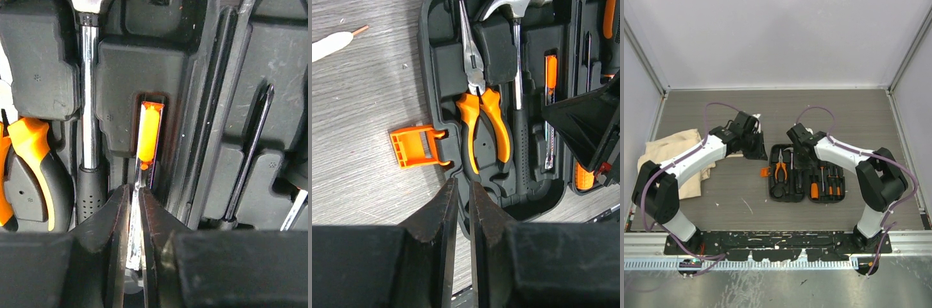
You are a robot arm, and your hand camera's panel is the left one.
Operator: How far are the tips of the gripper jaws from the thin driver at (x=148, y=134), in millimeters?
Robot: 37 mm
